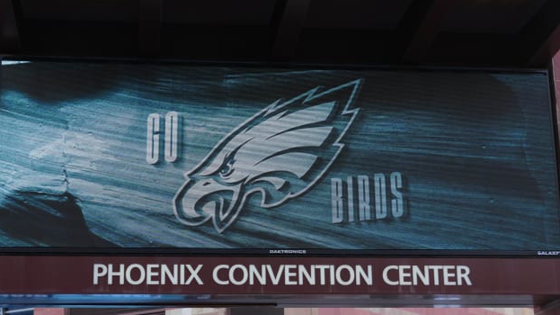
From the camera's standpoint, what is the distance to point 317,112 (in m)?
15.1

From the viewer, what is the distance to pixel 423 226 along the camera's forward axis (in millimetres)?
14721

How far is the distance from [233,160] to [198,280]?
167cm

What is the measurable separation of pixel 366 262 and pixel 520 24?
4146mm

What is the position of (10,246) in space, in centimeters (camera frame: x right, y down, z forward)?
(-335, 110, 1404)

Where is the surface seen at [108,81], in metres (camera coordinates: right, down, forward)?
(-2.27, -1.01, 14.95)

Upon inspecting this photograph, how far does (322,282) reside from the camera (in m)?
14.3

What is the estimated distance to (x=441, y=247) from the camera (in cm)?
1462

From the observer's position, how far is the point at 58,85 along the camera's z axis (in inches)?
585

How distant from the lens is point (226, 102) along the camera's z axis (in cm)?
1499

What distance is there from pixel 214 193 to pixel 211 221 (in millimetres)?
382

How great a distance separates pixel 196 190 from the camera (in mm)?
14617

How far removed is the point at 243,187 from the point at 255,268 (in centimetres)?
110

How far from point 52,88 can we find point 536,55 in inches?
258

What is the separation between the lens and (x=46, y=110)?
14754mm

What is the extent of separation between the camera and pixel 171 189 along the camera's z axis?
47.8ft

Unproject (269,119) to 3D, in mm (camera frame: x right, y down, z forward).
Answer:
(-143, -506, 14966)

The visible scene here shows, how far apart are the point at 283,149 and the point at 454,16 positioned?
3.06 m
